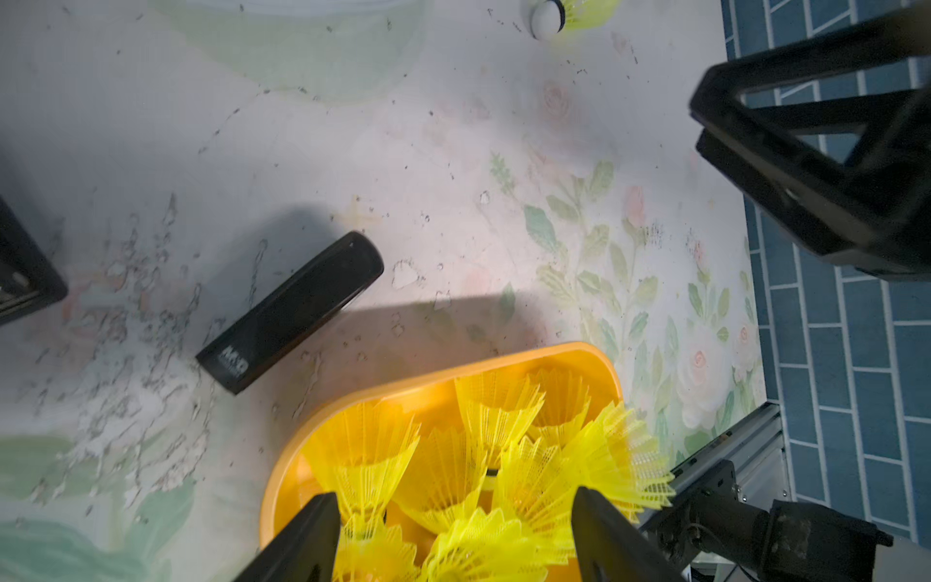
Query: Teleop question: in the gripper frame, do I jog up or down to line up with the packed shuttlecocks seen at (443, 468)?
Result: down
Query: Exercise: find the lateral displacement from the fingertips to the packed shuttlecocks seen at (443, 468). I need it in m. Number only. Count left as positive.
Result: 0.008
